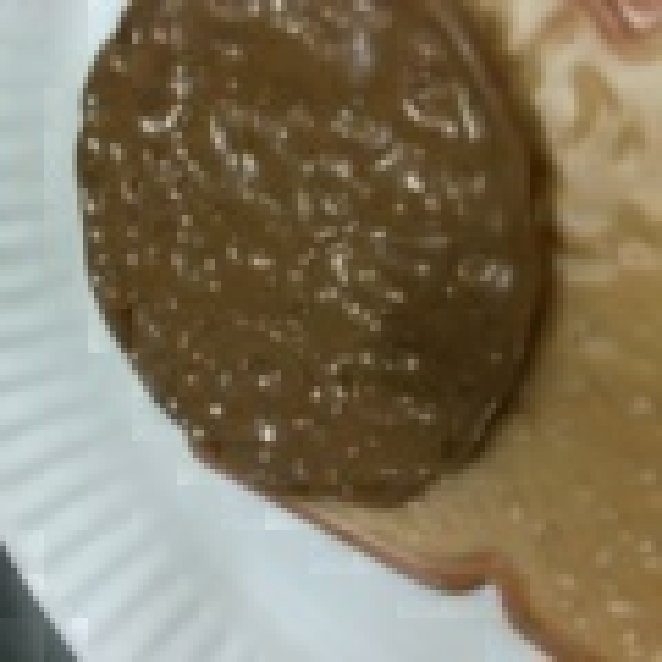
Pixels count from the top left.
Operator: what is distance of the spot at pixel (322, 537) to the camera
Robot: The depth is 14.2 cm.
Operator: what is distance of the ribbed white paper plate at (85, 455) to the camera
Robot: The depth is 16.2 cm.
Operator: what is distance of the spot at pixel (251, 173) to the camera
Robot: The depth is 10.8 cm.
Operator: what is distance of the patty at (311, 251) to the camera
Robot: The depth is 10.6 cm.
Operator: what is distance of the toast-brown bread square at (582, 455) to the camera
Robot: The depth is 9.5 cm.
